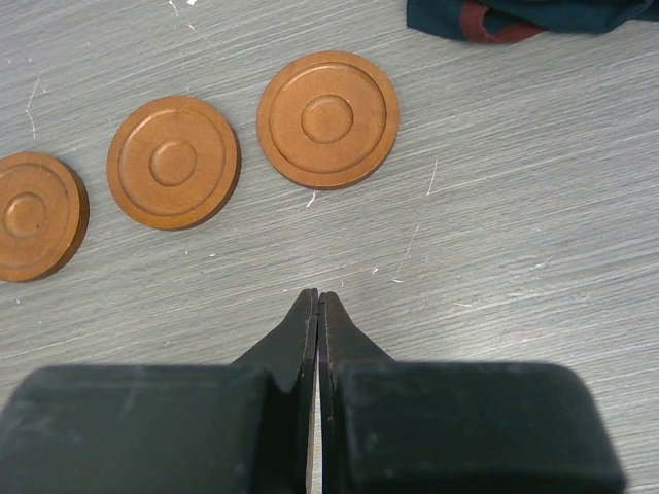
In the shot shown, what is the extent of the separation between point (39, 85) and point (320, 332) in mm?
397

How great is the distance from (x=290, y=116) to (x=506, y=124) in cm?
16.2

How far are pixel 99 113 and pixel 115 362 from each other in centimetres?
21.1

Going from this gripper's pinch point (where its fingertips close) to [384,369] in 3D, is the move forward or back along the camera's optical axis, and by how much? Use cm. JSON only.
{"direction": "back", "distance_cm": 11.5}

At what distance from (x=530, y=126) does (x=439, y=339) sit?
17.0cm

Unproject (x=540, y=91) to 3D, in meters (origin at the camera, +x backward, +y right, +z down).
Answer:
(-0.298, 0.161, -0.119)

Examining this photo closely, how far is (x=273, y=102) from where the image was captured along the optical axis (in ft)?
1.033

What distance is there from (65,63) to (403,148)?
309mm

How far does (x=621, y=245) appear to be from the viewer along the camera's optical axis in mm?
277

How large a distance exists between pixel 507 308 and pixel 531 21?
0.206 meters

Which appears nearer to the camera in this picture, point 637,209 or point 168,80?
point 637,209

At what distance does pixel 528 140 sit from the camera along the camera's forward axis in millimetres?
294

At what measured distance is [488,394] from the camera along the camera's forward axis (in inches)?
1.29

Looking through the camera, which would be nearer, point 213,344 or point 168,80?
point 213,344

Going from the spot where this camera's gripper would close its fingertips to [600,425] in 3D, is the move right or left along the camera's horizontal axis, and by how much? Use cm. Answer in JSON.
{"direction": "right", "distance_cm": 2.5}

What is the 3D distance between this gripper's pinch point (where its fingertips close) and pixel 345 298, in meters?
0.150

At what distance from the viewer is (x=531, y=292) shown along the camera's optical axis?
28.1cm

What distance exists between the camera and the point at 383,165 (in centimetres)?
30.7

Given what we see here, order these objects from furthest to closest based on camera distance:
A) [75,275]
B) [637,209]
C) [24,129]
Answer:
[24,129], [75,275], [637,209]

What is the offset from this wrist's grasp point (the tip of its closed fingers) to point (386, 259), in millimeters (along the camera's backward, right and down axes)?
(-148, 48, -12)

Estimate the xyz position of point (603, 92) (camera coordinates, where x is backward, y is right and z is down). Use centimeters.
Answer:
(-29.1, 20.4, -11.6)

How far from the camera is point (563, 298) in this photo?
0.277 metres

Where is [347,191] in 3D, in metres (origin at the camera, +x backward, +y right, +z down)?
(-0.308, 0.018, -0.045)

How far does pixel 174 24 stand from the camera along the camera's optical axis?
0.348 m

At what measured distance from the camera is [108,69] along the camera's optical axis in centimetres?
35.1

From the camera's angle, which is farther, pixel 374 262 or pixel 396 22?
pixel 396 22

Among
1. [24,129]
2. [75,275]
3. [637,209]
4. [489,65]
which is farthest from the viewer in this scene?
[24,129]
